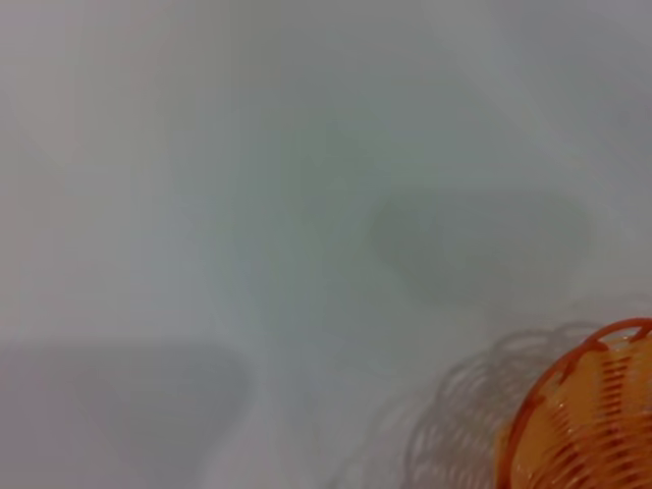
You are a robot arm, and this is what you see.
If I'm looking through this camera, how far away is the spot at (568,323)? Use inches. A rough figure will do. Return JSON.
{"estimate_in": 10}
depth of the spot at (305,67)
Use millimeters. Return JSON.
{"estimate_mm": 273}
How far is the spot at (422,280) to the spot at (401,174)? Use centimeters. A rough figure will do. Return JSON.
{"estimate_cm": 5}
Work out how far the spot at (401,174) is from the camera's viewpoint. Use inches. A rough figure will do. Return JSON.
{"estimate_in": 10}
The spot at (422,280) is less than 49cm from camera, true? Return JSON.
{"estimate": true}
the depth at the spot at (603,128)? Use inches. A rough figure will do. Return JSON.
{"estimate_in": 12}
